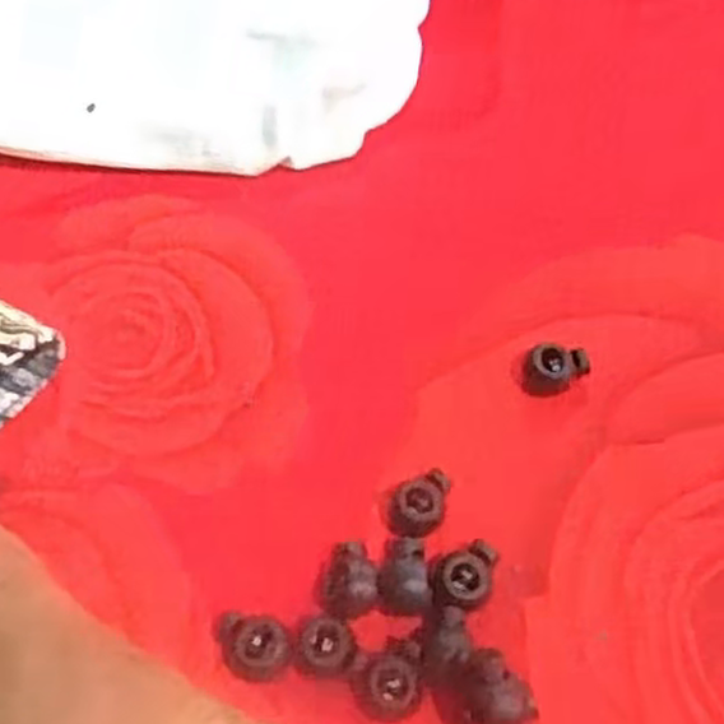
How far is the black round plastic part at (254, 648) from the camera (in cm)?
25.2
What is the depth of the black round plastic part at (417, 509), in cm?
27.3
